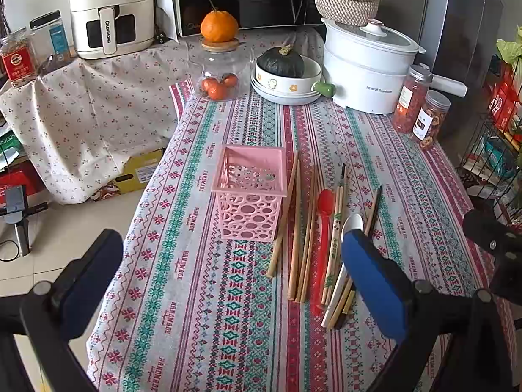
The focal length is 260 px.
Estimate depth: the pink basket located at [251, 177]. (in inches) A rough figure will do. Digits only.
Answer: 13
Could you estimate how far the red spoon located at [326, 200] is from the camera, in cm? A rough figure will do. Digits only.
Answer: 36
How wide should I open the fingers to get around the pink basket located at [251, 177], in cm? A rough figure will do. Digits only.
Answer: 7
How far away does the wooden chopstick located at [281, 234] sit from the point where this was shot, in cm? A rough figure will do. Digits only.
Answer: 32
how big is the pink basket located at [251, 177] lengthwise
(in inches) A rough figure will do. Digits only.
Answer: 5
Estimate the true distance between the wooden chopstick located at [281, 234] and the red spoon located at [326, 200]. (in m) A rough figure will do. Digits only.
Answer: 0.09
